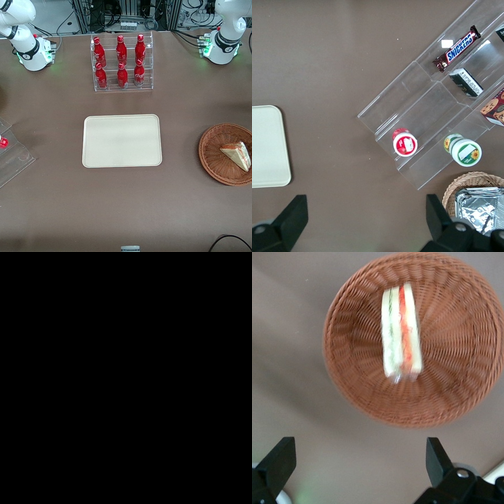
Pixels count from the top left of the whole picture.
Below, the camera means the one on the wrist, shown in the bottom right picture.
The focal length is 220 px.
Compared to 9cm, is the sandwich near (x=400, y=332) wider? No
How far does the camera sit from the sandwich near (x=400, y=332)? Close to 31.6cm.
